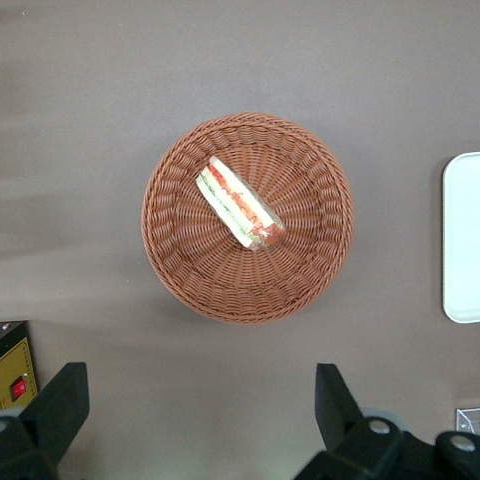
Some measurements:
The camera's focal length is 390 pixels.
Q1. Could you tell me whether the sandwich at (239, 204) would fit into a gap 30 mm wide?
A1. No.

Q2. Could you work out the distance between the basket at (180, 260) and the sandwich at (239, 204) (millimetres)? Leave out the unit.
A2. 149

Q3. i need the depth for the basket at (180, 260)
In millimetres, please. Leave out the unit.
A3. 581

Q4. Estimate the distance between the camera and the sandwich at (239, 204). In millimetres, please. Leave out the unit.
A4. 485

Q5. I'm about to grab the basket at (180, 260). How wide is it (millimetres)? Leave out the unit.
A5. 291

